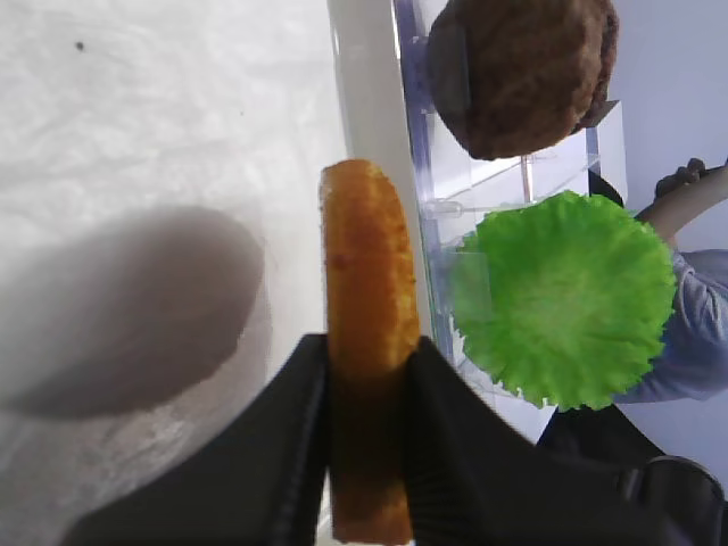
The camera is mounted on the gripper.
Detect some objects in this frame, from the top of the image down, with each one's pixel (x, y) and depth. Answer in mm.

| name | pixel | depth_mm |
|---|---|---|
| brown round object | [611, 30] | 253 |
| brown round object | [506, 79] | 255 |
| bright green lettuce | [565, 299] | 303 |
| brown round object | [374, 330] | 102 |

